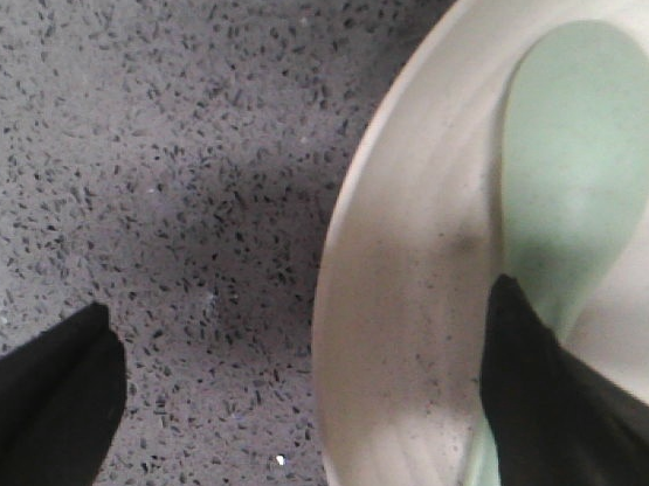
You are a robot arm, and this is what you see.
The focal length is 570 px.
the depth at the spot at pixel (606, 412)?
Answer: Around 3.0 inches.
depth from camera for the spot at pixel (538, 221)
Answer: Somewhere near 5.4 inches.
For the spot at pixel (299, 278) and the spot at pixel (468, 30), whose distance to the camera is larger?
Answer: The farther one is the spot at pixel (299, 278).
